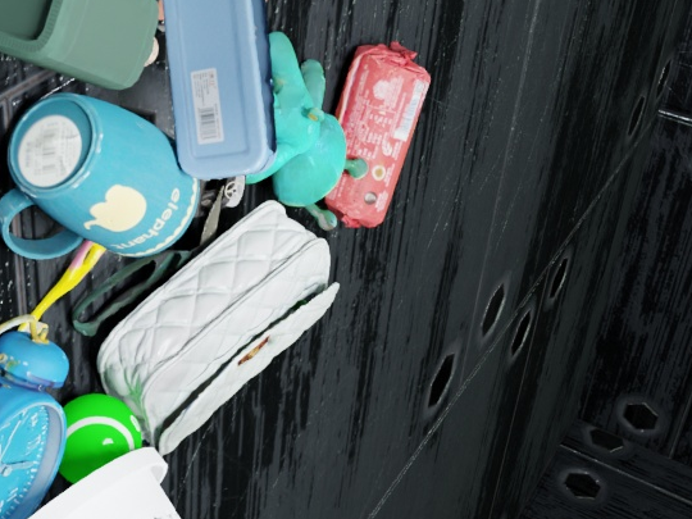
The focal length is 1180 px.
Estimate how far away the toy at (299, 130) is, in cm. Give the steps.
Edges: (272, 32), (330, 229)
Real span ≈ 16.8 cm
Span in pixels = √((330 − 272)² + (229 − 32)²) = 205 px
Distance = focal length × real span ÷ span in pixels = 1180 × 16.8 ÷ 205 = 96.7 cm
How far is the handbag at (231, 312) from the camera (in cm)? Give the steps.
Edges: (131, 410), (323, 238)
Real span ≈ 19.5 cm
Span in pixels = √((323 − 131)² + (410 − 238)²) = 258 px
Distance = focal length × real span ÷ span in pixels = 1180 × 19.5 ÷ 258 = 89.2 cm
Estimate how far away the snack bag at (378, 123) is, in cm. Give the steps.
Edges: (400, 44), (341, 223)
Real span ≈ 17.2 cm
Span in pixels = √((400 − 341)² + (223 − 44)²) = 188 px
Distance = focal length × real span ÷ span in pixels = 1180 × 17.2 ÷ 188 = 108.0 cm
